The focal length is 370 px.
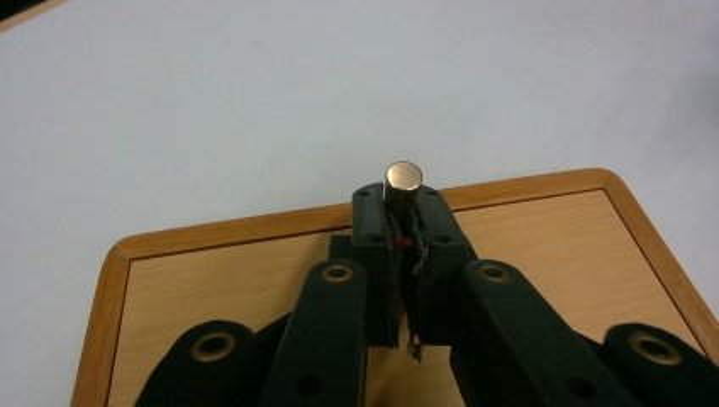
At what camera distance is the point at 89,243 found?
140 millimetres

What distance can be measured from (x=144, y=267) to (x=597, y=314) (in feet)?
0.519

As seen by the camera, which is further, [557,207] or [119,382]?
[557,207]

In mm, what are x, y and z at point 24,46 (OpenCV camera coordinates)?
(-191, -89, 208)

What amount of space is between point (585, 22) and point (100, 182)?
265 mm

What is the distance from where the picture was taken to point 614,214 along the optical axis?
14.2cm

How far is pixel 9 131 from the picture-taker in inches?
6.82

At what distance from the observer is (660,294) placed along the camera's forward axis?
0.126 metres

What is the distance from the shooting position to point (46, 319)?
0.410 ft

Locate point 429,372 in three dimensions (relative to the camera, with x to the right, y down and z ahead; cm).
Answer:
(1.7, 4.0, 8.7)

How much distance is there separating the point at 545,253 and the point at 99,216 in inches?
6.84

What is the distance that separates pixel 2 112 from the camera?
0.180m

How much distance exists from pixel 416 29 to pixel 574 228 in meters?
0.139

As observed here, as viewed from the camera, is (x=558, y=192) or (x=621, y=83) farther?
(x=621, y=83)

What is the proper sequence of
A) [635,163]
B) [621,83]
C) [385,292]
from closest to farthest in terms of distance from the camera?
[385,292]
[635,163]
[621,83]

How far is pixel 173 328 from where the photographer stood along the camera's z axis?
0.119 metres

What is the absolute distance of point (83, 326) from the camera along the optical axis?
12.4cm
